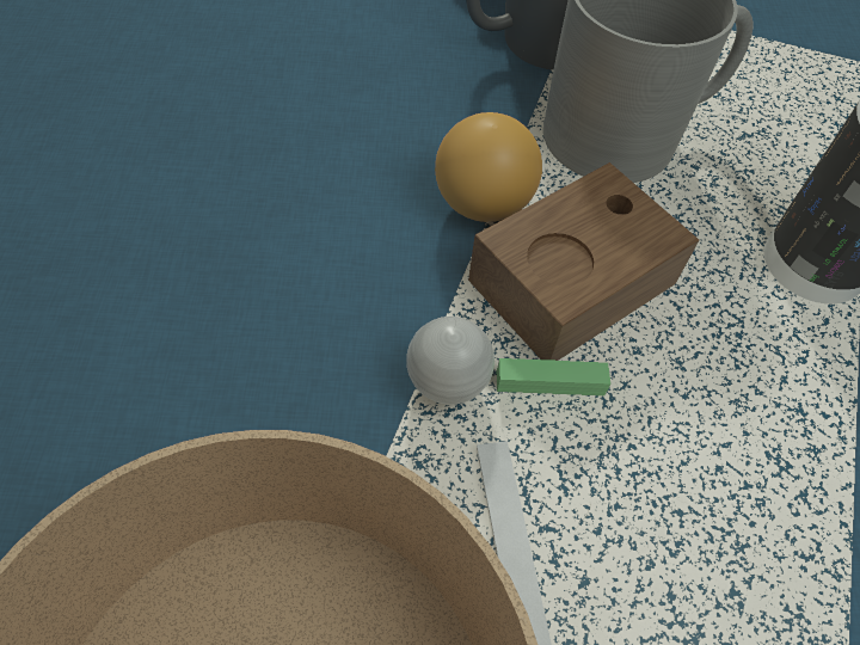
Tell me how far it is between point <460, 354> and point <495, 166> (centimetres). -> 12 centimeters
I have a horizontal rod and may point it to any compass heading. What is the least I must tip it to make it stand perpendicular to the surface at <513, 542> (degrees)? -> 90 degrees
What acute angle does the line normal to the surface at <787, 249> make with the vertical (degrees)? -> 90 degrees
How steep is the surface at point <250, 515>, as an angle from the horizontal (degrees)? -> 83 degrees
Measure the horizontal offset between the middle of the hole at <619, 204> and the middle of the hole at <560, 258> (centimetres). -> 6 centimeters
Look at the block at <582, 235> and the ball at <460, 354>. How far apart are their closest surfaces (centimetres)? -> 3 centimeters
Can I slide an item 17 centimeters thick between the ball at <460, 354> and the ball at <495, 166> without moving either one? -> No
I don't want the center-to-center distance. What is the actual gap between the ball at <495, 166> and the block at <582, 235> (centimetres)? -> 1 centimeter
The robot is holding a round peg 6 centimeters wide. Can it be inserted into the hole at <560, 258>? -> No
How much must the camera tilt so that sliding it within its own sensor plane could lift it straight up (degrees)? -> 56 degrees
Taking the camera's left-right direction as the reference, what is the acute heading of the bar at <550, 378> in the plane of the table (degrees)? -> 1 degree
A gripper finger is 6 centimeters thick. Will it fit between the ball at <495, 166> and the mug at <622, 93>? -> No
